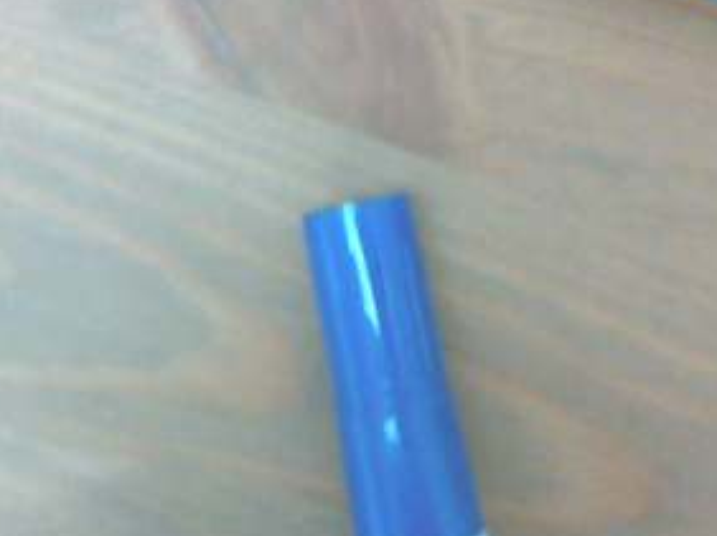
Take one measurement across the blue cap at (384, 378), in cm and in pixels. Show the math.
Real size: about 1.3 cm
Endpoints: (333, 388), (444, 368)
Size in the image = sqrt((444 - 333)^2 + (388 - 368)^2) = 113 px
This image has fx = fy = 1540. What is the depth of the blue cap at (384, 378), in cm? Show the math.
Depth = focal length * real size / size in the image = 1540 * 1.3 / 113 = 17.7 cm
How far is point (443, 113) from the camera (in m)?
0.184
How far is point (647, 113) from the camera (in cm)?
18.5
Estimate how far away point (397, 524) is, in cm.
17.4
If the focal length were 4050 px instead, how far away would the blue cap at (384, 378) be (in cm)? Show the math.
Depth = focal length * real size / size in the image = 4050 * 1.3 / 113 = 46.6 cm
